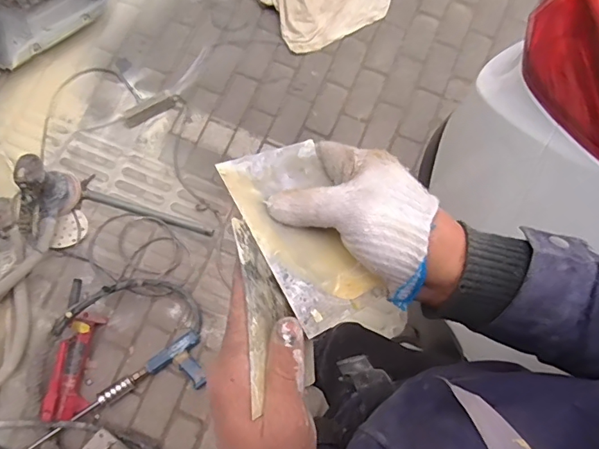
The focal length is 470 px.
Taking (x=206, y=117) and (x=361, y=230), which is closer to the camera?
(x=361, y=230)

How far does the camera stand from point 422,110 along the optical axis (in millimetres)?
1637

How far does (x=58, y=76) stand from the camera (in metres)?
1.631

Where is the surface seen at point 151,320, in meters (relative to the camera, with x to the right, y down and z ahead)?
(-0.442, 0.290, 1.385)

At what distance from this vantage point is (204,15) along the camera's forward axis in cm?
171.7

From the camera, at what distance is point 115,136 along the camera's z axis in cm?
158.3

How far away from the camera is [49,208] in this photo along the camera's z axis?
1409mm

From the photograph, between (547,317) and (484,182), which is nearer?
(547,317)

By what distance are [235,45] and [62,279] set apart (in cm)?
96.6

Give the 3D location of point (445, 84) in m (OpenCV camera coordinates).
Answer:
(0.492, -0.465, 1.658)

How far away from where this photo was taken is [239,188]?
13.53 inches

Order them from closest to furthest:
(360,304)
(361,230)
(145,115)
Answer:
(361,230), (360,304), (145,115)

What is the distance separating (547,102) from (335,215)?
1.401ft

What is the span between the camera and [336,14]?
5.683ft

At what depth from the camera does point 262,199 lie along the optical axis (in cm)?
34.5

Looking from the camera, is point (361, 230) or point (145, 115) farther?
point (145, 115)

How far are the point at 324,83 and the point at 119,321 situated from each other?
1.034m

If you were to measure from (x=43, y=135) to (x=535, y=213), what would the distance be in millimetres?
1481

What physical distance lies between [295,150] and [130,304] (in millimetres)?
1249

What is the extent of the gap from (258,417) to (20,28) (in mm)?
1819

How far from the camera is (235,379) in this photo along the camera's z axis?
28.8 centimetres

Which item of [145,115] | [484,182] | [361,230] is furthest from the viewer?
[145,115]

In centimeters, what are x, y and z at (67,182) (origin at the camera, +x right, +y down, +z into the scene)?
(-70.7, -12.3, 145.2)
